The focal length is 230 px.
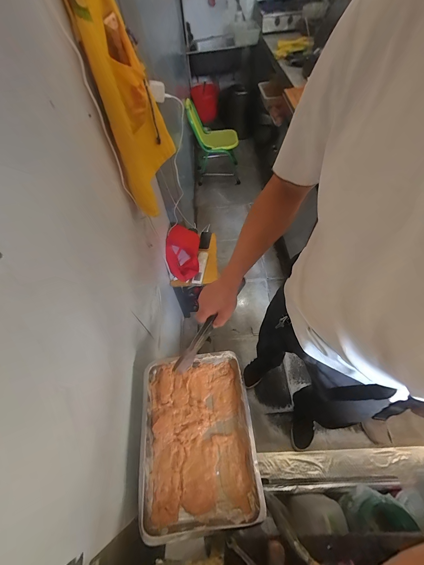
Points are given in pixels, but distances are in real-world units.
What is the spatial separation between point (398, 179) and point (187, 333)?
4.518 feet

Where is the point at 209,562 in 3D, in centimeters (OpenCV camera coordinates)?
(-0.4, 50.5, 41.3)

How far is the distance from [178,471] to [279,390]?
0.845 meters

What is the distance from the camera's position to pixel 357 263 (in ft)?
0.859

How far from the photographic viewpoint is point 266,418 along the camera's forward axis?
3.794 feet

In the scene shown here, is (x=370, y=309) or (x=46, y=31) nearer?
(x=370, y=309)

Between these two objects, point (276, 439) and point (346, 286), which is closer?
point (346, 286)

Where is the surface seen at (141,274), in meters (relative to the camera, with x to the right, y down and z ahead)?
(-0.300, -0.034, 0.975)

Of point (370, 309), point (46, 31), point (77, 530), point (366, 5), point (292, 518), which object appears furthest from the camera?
point (292, 518)

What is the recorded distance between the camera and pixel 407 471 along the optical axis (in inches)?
39.76

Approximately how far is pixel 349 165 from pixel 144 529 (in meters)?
0.708

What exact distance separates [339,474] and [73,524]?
1.081 metres

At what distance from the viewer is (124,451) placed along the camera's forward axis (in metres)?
0.565

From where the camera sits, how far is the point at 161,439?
0.544 meters

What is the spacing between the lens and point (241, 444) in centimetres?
54.9

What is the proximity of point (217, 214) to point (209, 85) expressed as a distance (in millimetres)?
1330

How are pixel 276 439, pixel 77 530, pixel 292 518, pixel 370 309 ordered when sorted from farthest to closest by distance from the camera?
1. pixel 276 439
2. pixel 292 518
3. pixel 77 530
4. pixel 370 309

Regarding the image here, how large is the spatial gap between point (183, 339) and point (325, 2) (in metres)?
2.629

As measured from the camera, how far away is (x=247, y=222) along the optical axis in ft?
1.551

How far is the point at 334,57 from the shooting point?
0.733 ft

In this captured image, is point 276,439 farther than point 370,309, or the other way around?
point 276,439

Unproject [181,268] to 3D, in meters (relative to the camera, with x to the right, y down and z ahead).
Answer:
(-0.157, -0.073, 1.194)

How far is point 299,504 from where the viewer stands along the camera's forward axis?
0.880m
